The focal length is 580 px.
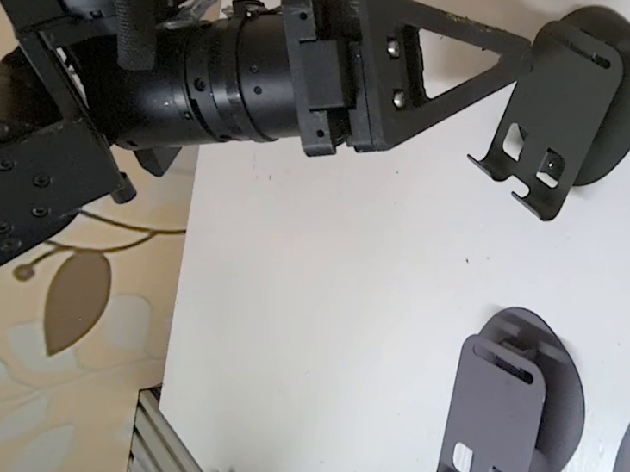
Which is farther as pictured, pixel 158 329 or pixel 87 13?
pixel 158 329

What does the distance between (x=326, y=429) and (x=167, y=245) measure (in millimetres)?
400

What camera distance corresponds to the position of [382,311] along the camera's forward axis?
0.412m

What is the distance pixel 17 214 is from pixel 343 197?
0.679ft

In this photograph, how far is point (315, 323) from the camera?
0.493 metres

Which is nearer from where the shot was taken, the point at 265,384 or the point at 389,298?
the point at 389,298

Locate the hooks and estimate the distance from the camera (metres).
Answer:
(565,96), 0.264 metres

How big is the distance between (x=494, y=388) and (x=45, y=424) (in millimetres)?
633

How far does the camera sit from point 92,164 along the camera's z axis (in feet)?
1.072

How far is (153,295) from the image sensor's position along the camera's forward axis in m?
0.810

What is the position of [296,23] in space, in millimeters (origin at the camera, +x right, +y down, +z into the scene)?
(-6, -90, 272)

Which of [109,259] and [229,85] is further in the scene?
[109,259]

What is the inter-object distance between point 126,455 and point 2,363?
17.8 cm

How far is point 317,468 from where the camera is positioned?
479mm

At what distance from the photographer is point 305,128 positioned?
28.8 cm

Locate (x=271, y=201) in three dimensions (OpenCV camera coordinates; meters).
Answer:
(-0.033, -0.031, 0.572)

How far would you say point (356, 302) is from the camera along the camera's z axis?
442 millimetres

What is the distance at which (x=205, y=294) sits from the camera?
0.698 meters
